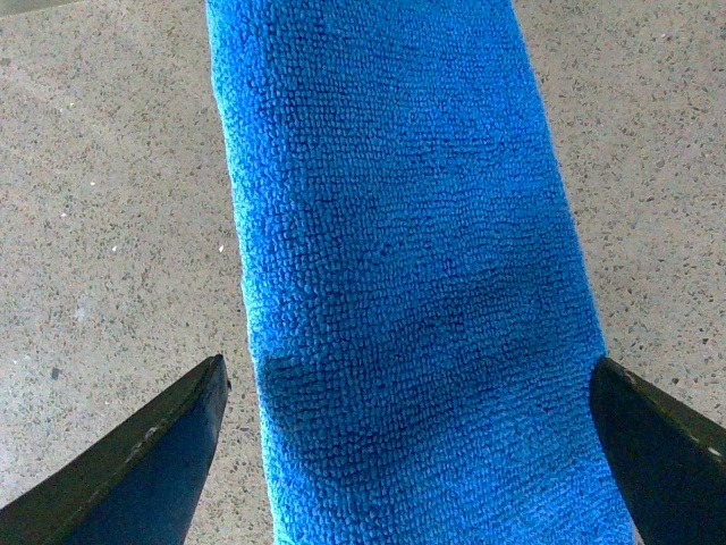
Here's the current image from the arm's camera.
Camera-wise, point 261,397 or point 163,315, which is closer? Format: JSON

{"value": "point 261,397"}

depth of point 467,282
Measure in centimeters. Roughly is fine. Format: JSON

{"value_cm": 11}

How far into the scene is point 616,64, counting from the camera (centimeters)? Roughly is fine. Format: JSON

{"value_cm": 26}

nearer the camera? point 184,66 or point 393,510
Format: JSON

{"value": "point 393,510"}

